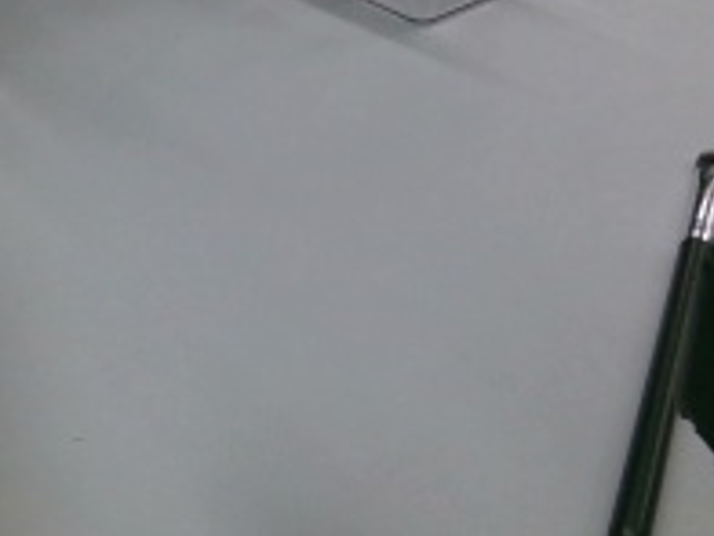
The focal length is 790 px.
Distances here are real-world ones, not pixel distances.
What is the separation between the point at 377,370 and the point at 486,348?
28 mm

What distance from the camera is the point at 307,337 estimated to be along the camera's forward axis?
0.674 feet

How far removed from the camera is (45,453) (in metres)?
0.18

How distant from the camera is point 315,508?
0.17 metres

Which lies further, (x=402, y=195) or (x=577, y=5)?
(x=577, y=5)

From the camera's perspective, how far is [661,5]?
0.35 metres

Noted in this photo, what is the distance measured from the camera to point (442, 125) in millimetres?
280

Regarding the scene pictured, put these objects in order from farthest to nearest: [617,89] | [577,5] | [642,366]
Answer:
[577,5] → [617,89] → [642,366]

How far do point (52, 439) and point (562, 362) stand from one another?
0.12m

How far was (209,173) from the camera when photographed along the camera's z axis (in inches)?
10.16

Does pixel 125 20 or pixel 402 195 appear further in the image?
pixel 125 20

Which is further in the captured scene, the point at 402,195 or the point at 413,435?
the point at 402,195

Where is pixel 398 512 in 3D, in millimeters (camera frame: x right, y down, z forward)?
(8, 50, 170)

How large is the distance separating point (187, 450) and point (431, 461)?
5.4 cm

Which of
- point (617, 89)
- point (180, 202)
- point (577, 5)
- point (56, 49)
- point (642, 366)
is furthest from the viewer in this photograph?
point (577, 5)

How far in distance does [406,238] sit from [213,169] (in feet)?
0.23

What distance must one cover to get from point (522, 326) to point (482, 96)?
0.377 ft

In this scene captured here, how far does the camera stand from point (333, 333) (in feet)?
0.68

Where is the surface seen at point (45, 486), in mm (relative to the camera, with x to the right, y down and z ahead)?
(-69, 49, 171)

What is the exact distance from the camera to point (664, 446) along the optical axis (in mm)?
181

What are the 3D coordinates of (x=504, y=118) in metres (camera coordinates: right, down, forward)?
(0.051, -0.053, 0.284)

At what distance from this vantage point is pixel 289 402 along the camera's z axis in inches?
7.47

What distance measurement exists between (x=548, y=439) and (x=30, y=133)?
0.20 m
